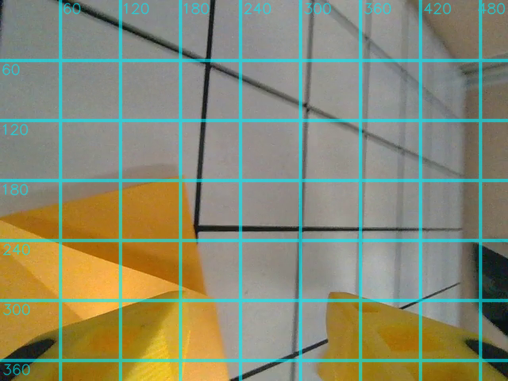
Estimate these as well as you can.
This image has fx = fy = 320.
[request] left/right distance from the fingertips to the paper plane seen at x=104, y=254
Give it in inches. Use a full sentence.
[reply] The side offset from the fingertips to the paper plane seen at x=104, y=254 works out to 2.9 in to the left.
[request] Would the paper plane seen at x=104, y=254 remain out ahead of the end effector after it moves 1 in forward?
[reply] Yes.
